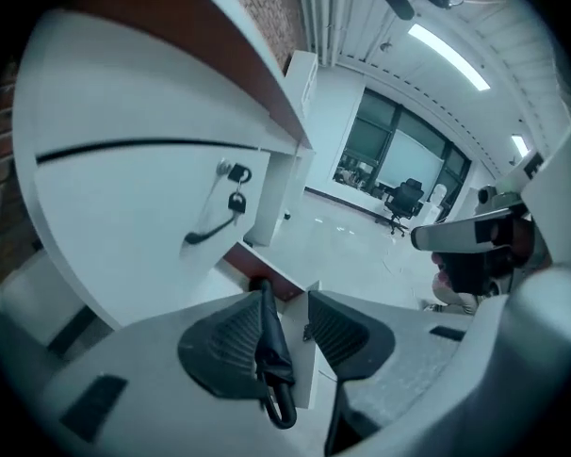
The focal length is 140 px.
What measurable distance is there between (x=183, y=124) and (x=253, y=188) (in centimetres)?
16.0

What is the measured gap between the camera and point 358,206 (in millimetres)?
2865

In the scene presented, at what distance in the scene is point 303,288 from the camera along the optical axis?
40.0 centimetres

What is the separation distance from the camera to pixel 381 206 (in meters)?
2.786

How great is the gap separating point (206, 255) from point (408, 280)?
1740 mm

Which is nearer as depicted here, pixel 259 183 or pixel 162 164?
pixel 162 164

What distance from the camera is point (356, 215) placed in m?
2.512

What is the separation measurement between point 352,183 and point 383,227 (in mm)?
1189

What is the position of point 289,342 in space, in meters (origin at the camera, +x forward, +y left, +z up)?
(0.289, -0.010, -0.272)

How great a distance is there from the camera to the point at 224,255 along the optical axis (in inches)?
15.45

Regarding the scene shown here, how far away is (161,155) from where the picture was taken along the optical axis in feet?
0.208

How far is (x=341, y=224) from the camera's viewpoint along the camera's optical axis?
186.5 cm

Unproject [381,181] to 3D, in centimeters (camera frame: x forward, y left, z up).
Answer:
(277.0, -216.9, 105.4)

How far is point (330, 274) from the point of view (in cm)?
98.1

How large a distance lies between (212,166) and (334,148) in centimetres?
292.9

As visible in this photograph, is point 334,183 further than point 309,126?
Yes

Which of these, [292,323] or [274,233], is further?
[274,233]

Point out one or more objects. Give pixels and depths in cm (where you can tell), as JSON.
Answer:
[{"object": "umbrella", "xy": [266, 347]}, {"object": "key", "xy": [236, 177], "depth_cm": 16.6}]
